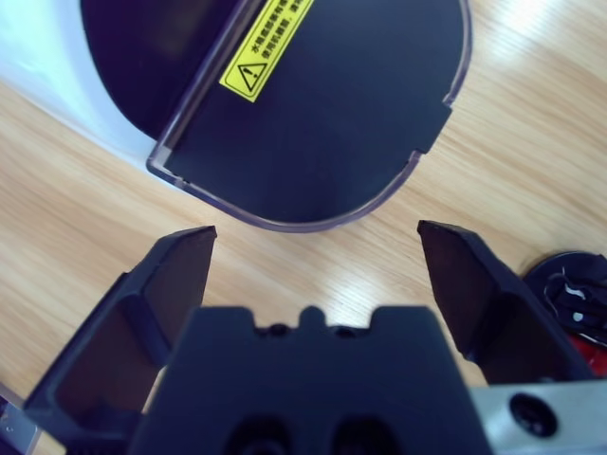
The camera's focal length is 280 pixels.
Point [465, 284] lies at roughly 0.094 m from the camera.
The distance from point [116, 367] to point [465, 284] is 0.105 m.
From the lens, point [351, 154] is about 0.083 m away.
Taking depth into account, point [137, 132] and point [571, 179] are 0.325 m apart.
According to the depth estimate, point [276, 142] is 0.084 m from the camera.
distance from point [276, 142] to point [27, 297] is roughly 0.323 m
